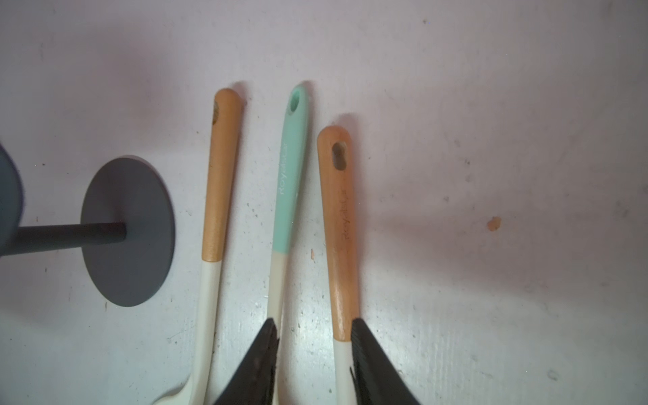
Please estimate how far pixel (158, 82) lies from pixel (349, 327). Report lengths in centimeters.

Roughly 26.8 cm.

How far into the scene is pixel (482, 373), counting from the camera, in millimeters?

Roughly 134 mm.

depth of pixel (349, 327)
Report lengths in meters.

Roughly 0.144 m.

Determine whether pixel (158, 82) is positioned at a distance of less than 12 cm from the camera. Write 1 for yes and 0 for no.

0

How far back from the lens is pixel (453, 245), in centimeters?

Roughly 13.9 cm.

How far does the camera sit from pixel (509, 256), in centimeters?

Roughly 13.0 cm.

